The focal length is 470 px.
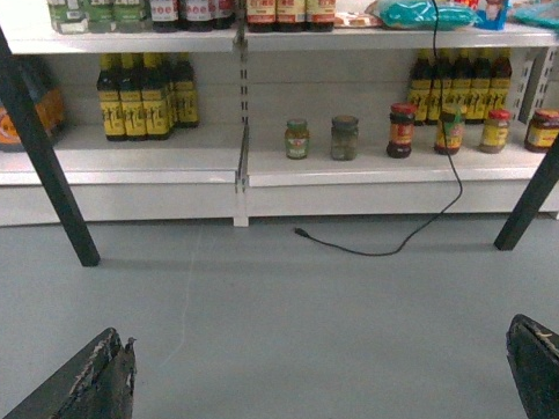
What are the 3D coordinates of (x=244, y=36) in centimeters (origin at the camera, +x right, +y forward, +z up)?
(-8.3, 111.6, 40.7)

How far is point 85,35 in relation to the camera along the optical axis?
1.096 metres

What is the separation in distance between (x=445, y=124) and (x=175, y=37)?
720mm

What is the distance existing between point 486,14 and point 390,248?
0.607 metres

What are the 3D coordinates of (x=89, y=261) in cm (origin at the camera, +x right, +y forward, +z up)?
(-45.9, 111.4, -12.4)

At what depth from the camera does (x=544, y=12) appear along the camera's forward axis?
4.085ft

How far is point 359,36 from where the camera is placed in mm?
1081

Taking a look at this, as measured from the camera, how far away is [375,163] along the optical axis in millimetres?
1259

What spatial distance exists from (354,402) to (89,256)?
2.294 ft

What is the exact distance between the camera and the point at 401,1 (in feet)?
3.668

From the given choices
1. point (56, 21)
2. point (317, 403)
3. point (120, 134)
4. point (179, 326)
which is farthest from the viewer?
point (120, 134)

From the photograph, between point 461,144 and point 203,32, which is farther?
point 461,144

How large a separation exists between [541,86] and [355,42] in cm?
78.4

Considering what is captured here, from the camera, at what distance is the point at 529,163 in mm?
1260

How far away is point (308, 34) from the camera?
108.3 cm

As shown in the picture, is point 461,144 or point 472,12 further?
point 461,144

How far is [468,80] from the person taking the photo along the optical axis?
4.704ft

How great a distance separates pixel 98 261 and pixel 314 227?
1.854ft

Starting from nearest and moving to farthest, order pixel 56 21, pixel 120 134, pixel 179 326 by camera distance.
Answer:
pixel 179 326, pixel 56 21, pixel 120 134

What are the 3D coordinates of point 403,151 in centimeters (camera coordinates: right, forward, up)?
(32.9, 126.6, 15.7)

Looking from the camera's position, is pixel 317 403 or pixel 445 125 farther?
pixel 445 125

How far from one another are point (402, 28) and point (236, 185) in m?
0.548

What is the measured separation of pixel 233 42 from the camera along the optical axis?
1.086 metres
